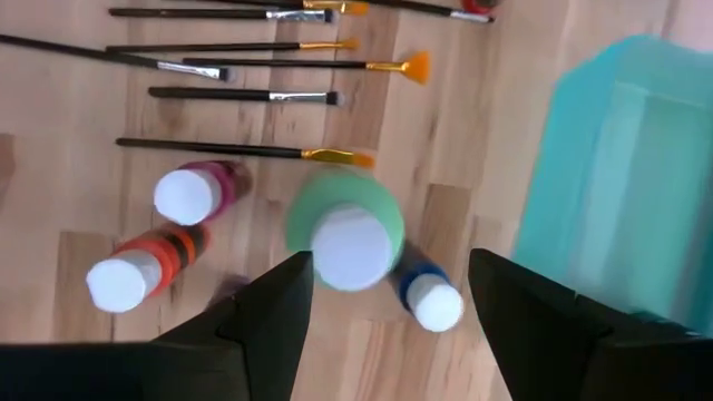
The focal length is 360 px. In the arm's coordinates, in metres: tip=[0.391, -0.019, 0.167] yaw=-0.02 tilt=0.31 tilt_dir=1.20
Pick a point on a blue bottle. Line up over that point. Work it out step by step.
Blue bottle: at (428, 293)
Where the gripper would land: (391, 253)
Gap right in the picture ≈ 0.034 m
Gap up in the picture ≈ -0.037 m
Picture right, in the arm's axes = (cos(yaw), sin(yaw)) = (cos(-0.02), sin(-0.02)) = (1.000, -0.020)
Picture up, in the arm's axes = (-sin(yaw), cos(yaw)) = (0.020, 1.000)
Move = gap right × picture right + gap up × picture up = 0.034 × (1.000, -0.020) + (-0.037) × (0.020, 1.000) = (0.033, -0.038) m
New position = tip + move = (0.391, -0.019) + (0.033, -0.038) = (0.424, -0.057) m
Distance to move = √(0.033² + (-0.038)²) = 0.050 m
Already lined up (within 0.02 m)? 0.050 ≥ 0.02, so no
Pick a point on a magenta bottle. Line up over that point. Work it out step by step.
Magenta bottle: at (194, 192)
Where the gripper would land: (391, 253)
Gap right in the picture ≈ -0.084 m
Gap up in the picture ≈ 0.017 m
Picture right, in the arm's axes = (cos(yaw), sin(yaw)) = (cos(-0.02), sin(-0.02)) = (1.000, -0.020)
Picture up, in the arm's axes = (-sin(yaw), cos(yaw)) = (0.020, 1.000)
Move = gap right × picture right + gap up × picture up = -0.084 × (1.000, -0.020) + 0.017 × (0.020, 1.000) = (-0.084, 0.019) m
New position = tip + move = (0.391, -0.019) + (-0.084, 0.019) = (0.307, 0.000) m
Distance to move = √((-0.084)² + 0.019²) = 0.086 m
Already lined up (within 0.02 m)? 0.086 ≥ 0.02, so no
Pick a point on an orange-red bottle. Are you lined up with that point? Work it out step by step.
Orange-red bottle: at (136, 271)
Where the gripper would land: (391, 253)
Gap right in the picture ≈ -0.113 m
Gap up in the picture ≈ -0.020 m
Picture right, in the arm's axes = (cos(yaw), sin(yaw)) = (cos(-0.02), sin(-0.02)) = (1.000, -0.020)
Picture up, in the arm's axes = (-sin(yaw), cos(yaw)) = (0.020, 1.000)
Move = gap right × picture right + gap up × picture up = -0.113 × (1.000, -0.020) + (-0.020) × (0.020, 1.000) = (-0.113, -0.018) m
New position = tip + move = (0.391, -0.019) + (-0.113, -0.018) = (0.278, -0.037) m
Distance to move = √((-0.113)² + (-0.018)²) = 0.114 m
Lined up (within 0.02 m)? 0.114 ≥ 0.02, so no
